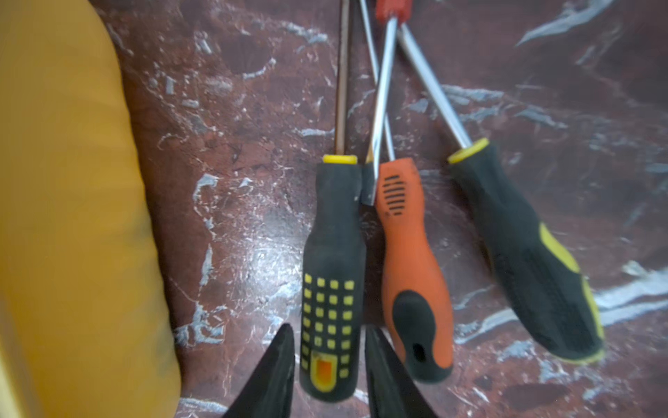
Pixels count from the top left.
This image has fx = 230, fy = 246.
Prompt: Which has the larger depth value, point column 225, row 246 or point column 509, row 82?
Response: point column 225, row 246

Prompt: Compute the depth of point column 78, row 237 in camera coordinates. Answer in millimeters.
Response: 77 millimeters

Prompt: How far away does point column 486, row 83 sit from the point where this was shot (millimeters)?
Response: 93 millimeters

Prompt: Tell me how far it is between point column 202, row 78 and point column 509, row 82. Answer in millimeters.
Response: 128 millimeters

